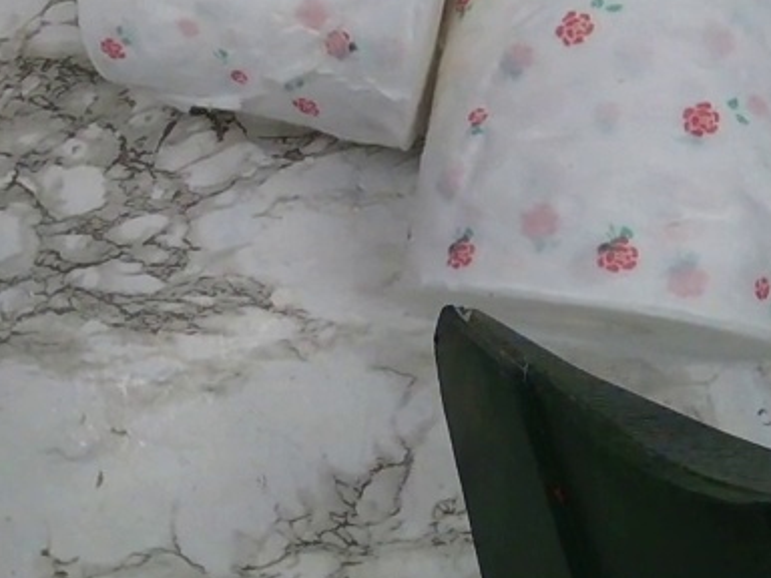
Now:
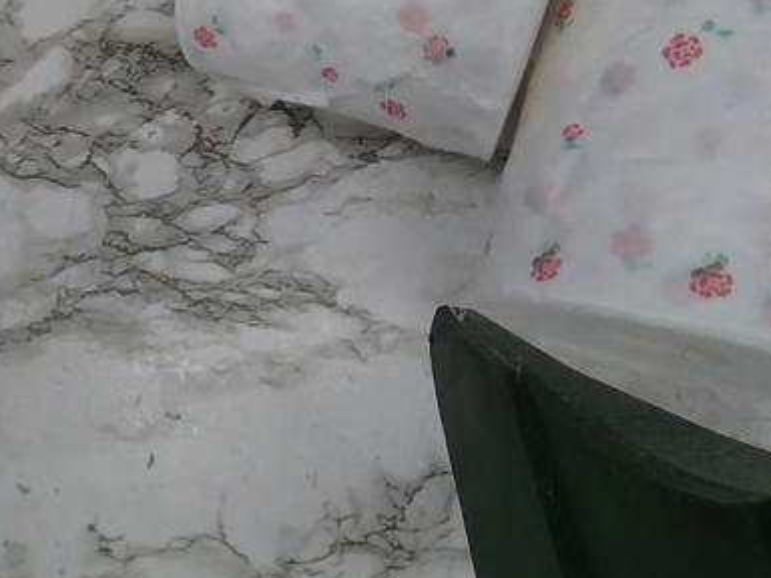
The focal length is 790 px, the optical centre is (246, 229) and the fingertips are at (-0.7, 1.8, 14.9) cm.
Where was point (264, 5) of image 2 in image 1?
[165, 12]
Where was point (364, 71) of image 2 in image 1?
[271, 71]
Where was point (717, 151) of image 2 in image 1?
[615, 125]
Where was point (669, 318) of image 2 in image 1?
[578, 295]
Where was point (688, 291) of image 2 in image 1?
[596, 267]
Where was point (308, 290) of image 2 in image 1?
[243, 293]
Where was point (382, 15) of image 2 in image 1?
[281, 14]
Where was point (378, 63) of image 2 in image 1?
[284, 62]
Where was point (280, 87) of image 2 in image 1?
[193, 93]
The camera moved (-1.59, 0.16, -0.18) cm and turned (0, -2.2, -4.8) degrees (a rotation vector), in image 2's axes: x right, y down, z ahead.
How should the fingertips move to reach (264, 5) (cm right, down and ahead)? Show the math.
Match in image 1: (165, 12)
Lens distortion: small
With the camera's turn undone = (165, 12) rotated by (0, 2.2, 4.8) degrees = (214, 8)
Parallax in x = 214 - 264 = -50 px
Pixels from centre = 214 - 246 = -32 px
Depth = (focal length * move right - pixels from centre * move ahead) / parallax = (790 * (-1.59) - (-32) * (-0.18)) / (-50) = (-1256.1 - 5.76) / (-50) = -1261.86 / (-50) = 25.2 cm
Right of the camera = (x - centre x) * depth / focal length = (264 - 246) * 25.2 / 790 = 0.6 cm
Down from the camera = (y - centre y) * depth / focal length = (5 - 229) * 25.2 / 790 = -7.1 cm
From the fingertips = (right, down, depth) - fingertips = (0.6, -7.1, 25.2) - (-0.7, 1.8, 14.9) = (1.3, -8.9, 10.3) cm
If I closed now, would that point be between the fingertips? no
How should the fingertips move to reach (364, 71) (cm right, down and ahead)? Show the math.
Match in image 1: (271, 71)
Lens distortion: small
With the camera's turn undone = (271, 71) rotated by (0, 2.2, 4.8) degrees = (315, 75)
Parallax in x = 315 - 364 = -49 px
Pixels from centre = 315 - 246 = 69 px
Depth = (focal length * move right - pixels from centre * move ahead) / parallax = (790 * (-1.59) - 69 * (-0.18)) / (-49) = (-1256.1 - (-12.42)) / (-49) = -1243.68 / (-49) = 25.4 cm
Right of the camera = (x - centre x) * depth / focal length = (364 - 246) * 25.4 / 790 = 3.8 cm
Down from the camera = (y - centre y) * depth / focal length = (71 - 229) * 25.4 / 790 = -5.1 cm
From the fingertips = (right, down, depth) - fingertips = (3.8, -5.1, 25.4) - (-0.7, 1.8, 14.9) = (4.5, -6.9, 10.5) cm
If I closed now, would that point be between the fingertips? no
